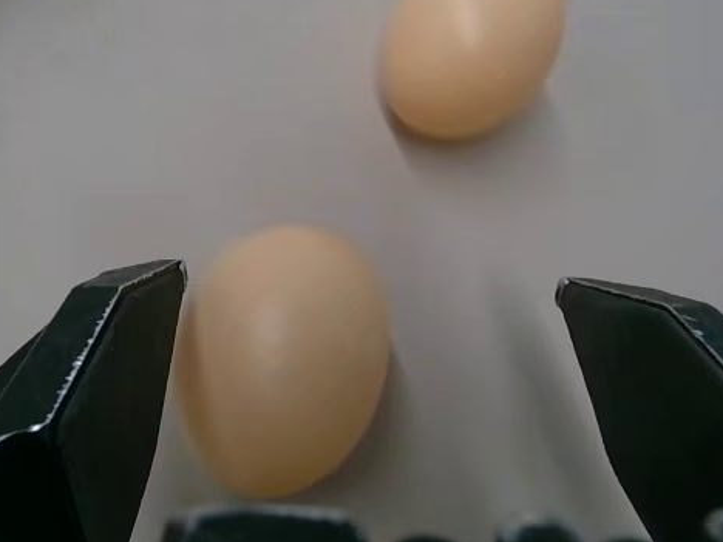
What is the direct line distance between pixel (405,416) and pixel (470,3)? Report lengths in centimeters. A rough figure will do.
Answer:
Just about 9 cm.
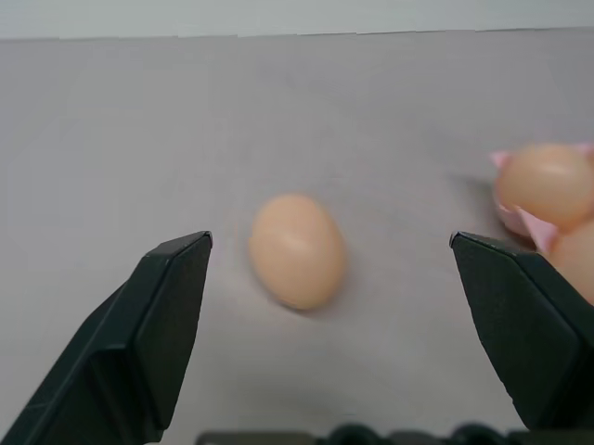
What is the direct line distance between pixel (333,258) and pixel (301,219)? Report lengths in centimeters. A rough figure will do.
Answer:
Just about 2 cm.
